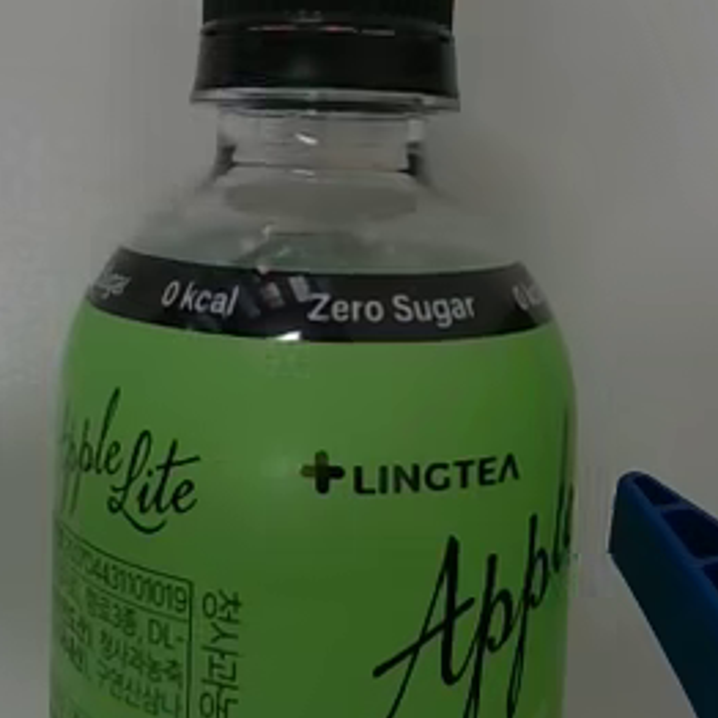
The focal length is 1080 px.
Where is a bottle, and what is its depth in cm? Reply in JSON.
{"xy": [308, 642], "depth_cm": 10.5}
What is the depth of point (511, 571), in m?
0.11
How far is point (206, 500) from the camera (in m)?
0.11
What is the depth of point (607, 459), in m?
0.17
